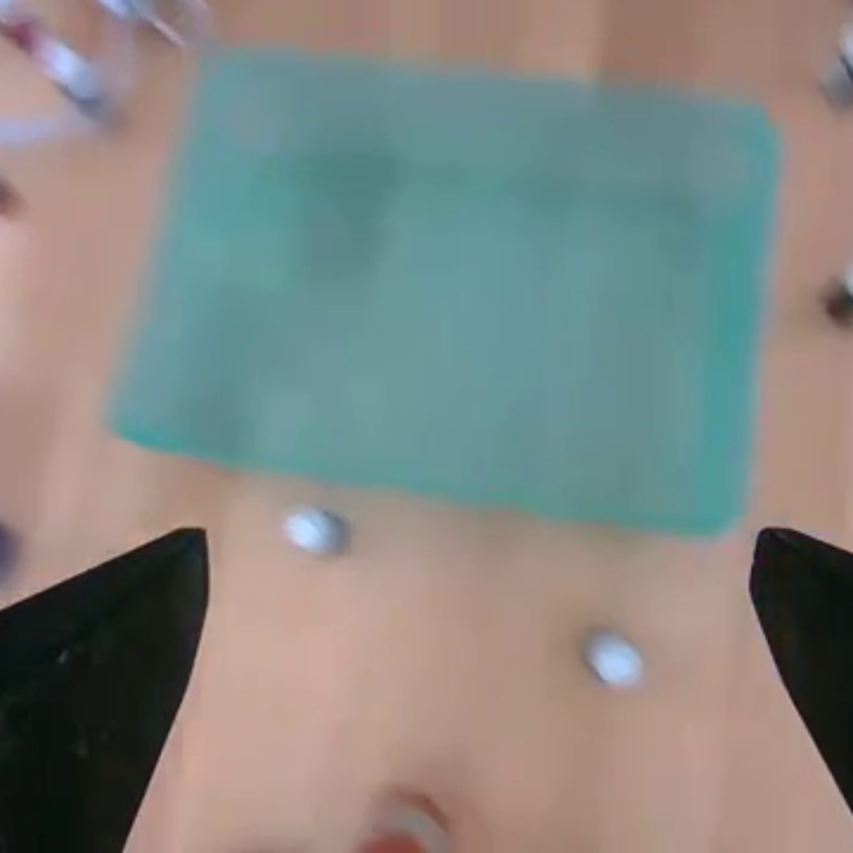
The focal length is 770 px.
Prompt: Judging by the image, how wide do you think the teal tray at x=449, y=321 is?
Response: 30.0 centimeters.

